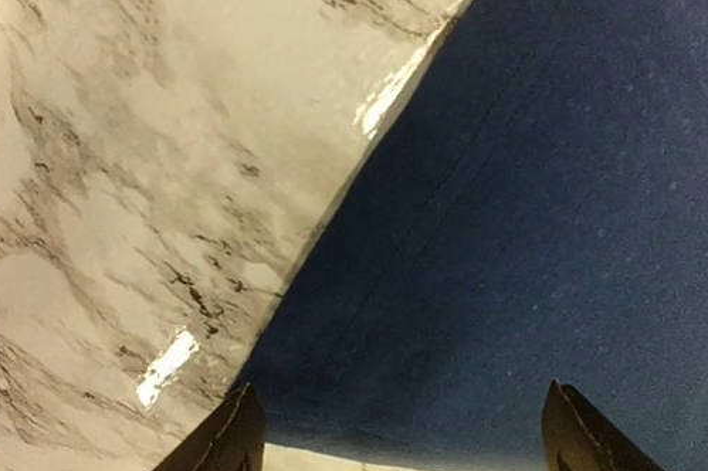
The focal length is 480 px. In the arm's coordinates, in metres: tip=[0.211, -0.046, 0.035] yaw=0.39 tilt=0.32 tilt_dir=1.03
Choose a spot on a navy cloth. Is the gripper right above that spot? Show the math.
Navy cloth: pixel (599, 200)
Where the gripper would land: (372, 337)
Error right in the picture ~ 0.069 m
Error up in the picture ~ 0.031 m
Picture right, in the arm's axes = (cos(yaw), sin(yaw)) = (cos(0.39), sin(0.39)) = (0.925, 0.380)
Picture up, in the arm's axes = (-sin(yaw), cos(yaw)) = (-0.380, 0.925)
Move = error right * picture right + error up * picture up = 0.069 * (0.925, 0.380) + 0.031 * (-0.380, 0.925) = (0.052, 0.055) m
New position = tip + move = (0.211, -0.046) + (0.052, 0.055) = (0.263, 0.009) m
Length of the move = sqrt(0.052**2 + 0.055**2) = 0.076 m
Lined up (within 0.02 m)? 0.076 >= 0.02, so no
